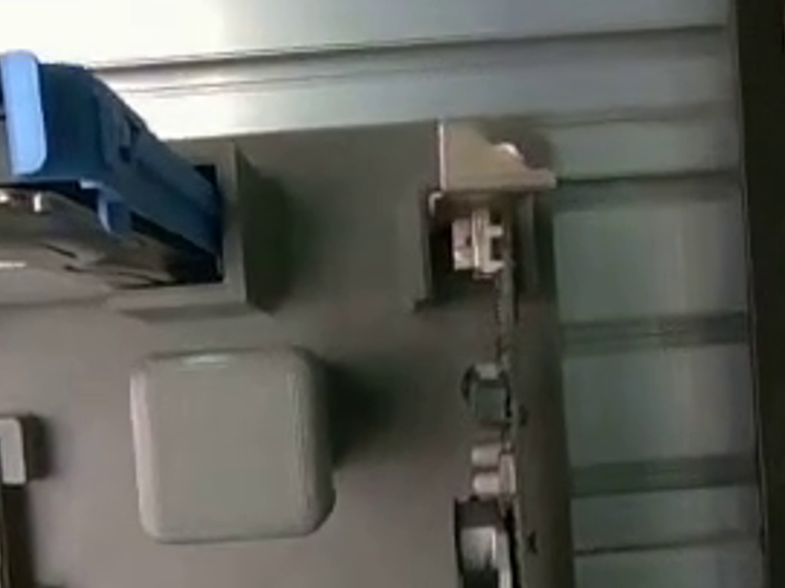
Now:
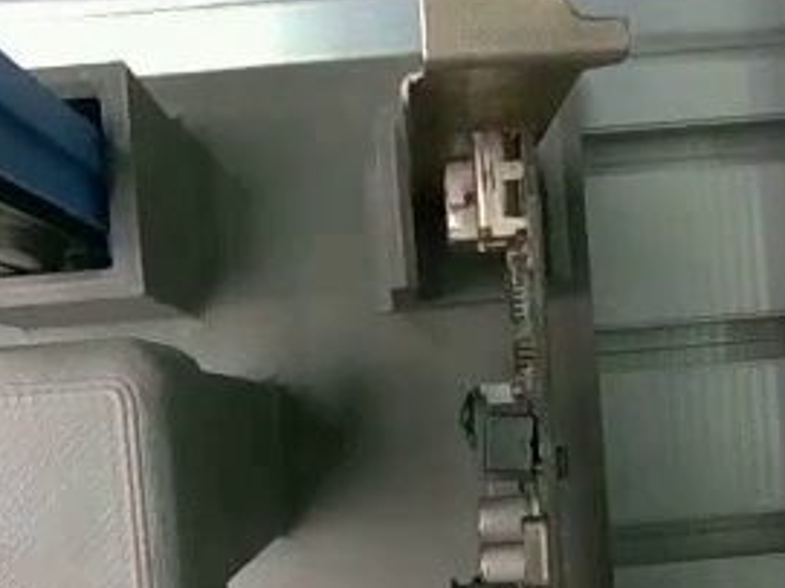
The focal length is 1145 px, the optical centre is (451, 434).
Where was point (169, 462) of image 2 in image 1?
[313, 406]
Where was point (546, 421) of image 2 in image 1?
[514, 389]
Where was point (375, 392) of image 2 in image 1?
[398, 368]
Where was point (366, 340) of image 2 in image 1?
[394, 332]
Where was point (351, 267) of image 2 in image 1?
[383, 277]
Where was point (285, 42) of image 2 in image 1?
[333, 107]
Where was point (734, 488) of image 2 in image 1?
[659, 440]
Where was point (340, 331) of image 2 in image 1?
[374, 323]
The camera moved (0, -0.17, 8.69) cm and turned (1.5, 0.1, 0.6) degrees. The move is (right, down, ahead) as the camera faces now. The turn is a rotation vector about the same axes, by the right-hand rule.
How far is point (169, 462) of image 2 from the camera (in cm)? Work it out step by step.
In image 1: (313, 406)
Lens distortion: small
Without the rotation = (313, 406) rotated by (-1.5, -0.1, -0.6) degrees = (311, 437)
Disparity in x = 311 - 169 = 142 px
Pixels from centre = 311 - 451 = -140 px
Depth = (focal length * move right - pixels from centre * move ahead) / disparity = (1145 * 0 - (-140) * 8.69) / 142 = (0 - (-1216.6)) / 142 = 1216.6 / 142 = 8.6 cm
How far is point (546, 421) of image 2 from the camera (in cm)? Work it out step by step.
In image 1: (514, 389)
Lens distortion: small
Without the rotation = (514, 389) rotated by (-1.5, -0.1, -0.6) degrees = (512, 418)
Disparity in x = 512 - 546 = -34 px
Pixels from centre = 512 - 451 = 61 px
Depth = (focal length * move right - pixels from centre * move ahead) / disparity = (1145 * 0 - 61 * 8.69) / (-34) = (0 - 530.09) / (-34) = -530.09 / (-34) = 15.6 cm
